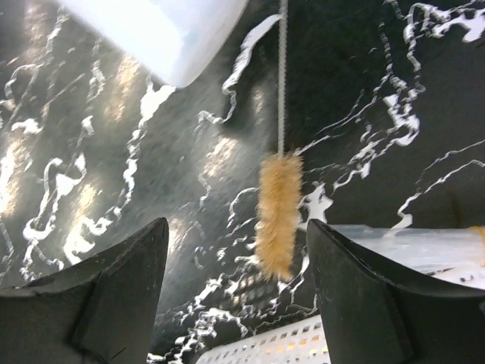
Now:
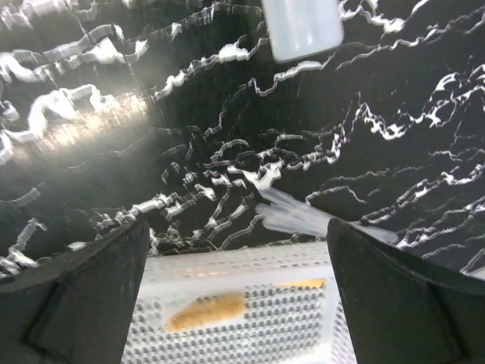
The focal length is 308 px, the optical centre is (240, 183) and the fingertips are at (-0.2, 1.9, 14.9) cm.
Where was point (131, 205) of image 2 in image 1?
[194, 298]
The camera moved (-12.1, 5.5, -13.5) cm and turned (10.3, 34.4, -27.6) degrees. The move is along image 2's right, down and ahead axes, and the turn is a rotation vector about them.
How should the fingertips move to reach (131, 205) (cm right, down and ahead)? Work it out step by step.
Match in image 1: (194, 298)
Lens distortion: small
Without the rotation = (194, 298) rotated by (-10.3, -34.4, 27.6) degrees = (-168, 320)
Disparity in x = -168 − 131 = -299 px
Pixels from centre = -168 − 240 = -408 px
Depth = (focal length × move right − pixels from centre × move ahead) / disparity = (308 × (-12.1) − (-408) × (-13.5)) / (-299) = (-3726.8 − 5508) / (-299) = -9234.8 / (-299) = 30.9 cm
Right of the camera = (x − centre x) × depth / focal length = (131 − 240) × 30.9 / 308 = -10.9 cm
Down from the camera = (y − centre y) × depth / focal length = (205 − 183) × 30.9 / 308 = 2.2 cm
From the fingertips = (right, down, depth) − fingertips = (-10.9, 2.2, 30.9) − (-0.2, 1.9, 14.9) = (-10.7, 0.3, 16.0) cm
Between the fingers? no
